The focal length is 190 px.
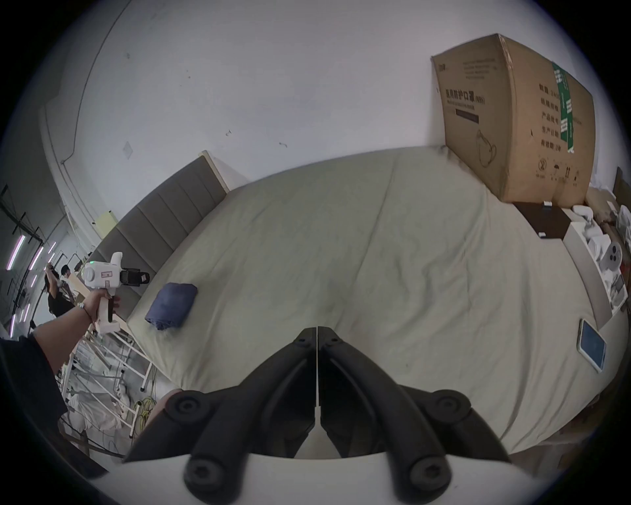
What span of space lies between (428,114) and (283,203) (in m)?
0.89

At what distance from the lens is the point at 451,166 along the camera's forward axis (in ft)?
1.86

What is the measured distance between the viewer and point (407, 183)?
0.56 metres

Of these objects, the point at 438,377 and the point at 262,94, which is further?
the point at 262,94

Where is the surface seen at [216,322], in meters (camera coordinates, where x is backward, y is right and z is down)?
(-0.401, -0.245, 0.173)

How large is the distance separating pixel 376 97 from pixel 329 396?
110.2cm

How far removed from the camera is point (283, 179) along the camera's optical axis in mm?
975

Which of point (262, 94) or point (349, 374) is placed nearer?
point (349, 374)

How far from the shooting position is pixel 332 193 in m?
0.66

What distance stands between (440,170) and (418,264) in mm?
490

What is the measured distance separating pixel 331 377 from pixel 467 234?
0.45 m

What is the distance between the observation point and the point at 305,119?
86.8 centimetres

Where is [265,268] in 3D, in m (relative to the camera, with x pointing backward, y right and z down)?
(-0.484, -0.133, 0.042)

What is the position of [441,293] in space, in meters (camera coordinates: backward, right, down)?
(-0.280, 0.225, 0.073)

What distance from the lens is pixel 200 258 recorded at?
26.37 inches

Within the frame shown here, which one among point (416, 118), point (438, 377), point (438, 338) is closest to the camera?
point (438, 377)

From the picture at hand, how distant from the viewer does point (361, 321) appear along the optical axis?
302mm

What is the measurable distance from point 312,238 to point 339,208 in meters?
0.15

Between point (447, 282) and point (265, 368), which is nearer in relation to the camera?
point (265, 368)

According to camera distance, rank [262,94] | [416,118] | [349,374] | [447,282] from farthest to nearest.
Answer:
[262,94], [416,118], [447,282], [349,374]

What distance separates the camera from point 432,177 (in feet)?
1.78

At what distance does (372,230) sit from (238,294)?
1.246 ft

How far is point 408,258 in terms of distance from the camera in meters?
0.36
